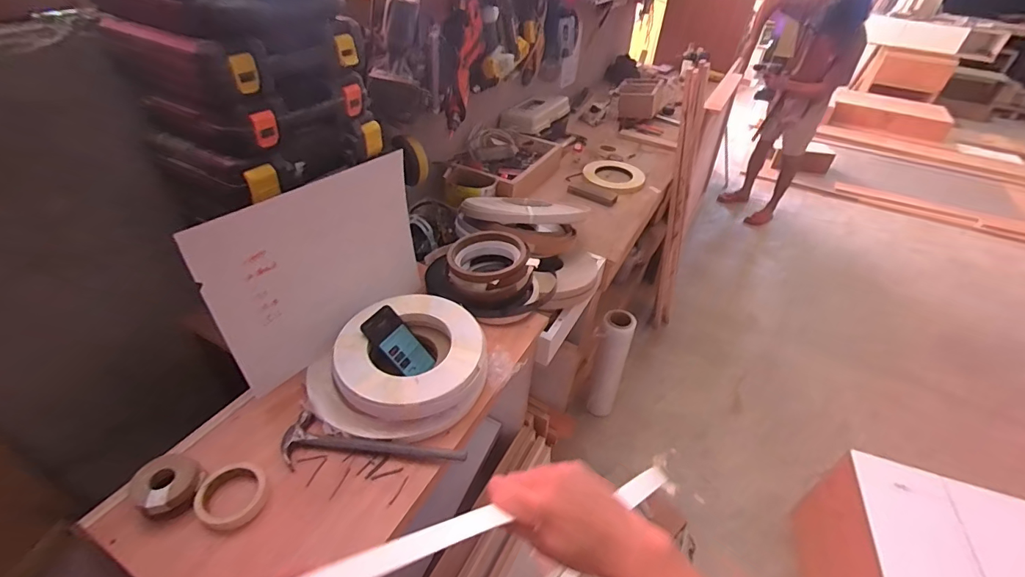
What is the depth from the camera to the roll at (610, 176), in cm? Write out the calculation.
Edges: (583, 167), (643, 184)
Real size across the view ≈ 24.4 cm
Apparent size = sqrt((643 - 583)^2 + (184 - 167)^2) = 62 px
Focal length ≈ 450 px
Distance = focal length * real size / apparent size = 450 * 24.4 / 62 = 177.1 cm
